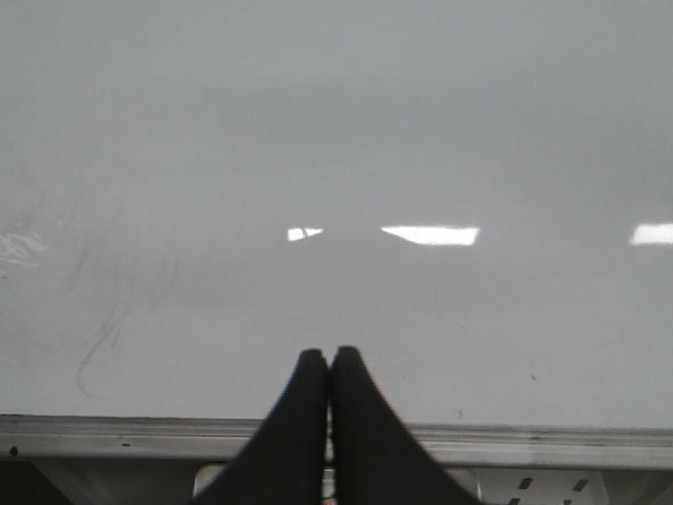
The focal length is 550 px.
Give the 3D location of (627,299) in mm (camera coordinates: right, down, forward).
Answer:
(133, 21, 258)

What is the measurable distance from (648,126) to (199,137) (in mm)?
201

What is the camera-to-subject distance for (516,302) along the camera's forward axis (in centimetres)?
26.0

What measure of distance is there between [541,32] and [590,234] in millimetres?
93

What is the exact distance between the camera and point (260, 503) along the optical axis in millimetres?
65

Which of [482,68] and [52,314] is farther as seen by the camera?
[52,314]

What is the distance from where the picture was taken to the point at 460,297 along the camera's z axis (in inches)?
10.28

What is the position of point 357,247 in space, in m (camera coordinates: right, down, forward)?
(0.010, -0.002, 0.260)

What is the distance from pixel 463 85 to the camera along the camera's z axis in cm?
24.8

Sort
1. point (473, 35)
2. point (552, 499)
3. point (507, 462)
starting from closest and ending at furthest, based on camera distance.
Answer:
point (473, 35)
point (507, 462)
point (552, 499)

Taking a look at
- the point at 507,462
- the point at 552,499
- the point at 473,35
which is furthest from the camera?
the point at 552,499

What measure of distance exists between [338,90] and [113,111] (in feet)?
0.340

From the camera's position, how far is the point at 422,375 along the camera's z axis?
26.6 cm

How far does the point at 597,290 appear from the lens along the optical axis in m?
0.258

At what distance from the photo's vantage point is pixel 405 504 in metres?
0.065

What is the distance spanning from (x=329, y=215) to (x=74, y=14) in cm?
14.6

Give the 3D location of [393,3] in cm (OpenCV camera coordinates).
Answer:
(2.5, -11.0, 24.3)

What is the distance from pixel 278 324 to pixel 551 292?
0.128 metres

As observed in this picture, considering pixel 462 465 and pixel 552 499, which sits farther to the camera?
pixel 552 499

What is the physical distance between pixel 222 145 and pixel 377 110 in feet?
0.240

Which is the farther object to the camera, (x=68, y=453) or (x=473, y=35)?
(x=68, y=453)

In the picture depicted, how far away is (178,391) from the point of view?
27.1 cm

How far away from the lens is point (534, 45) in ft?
0.801
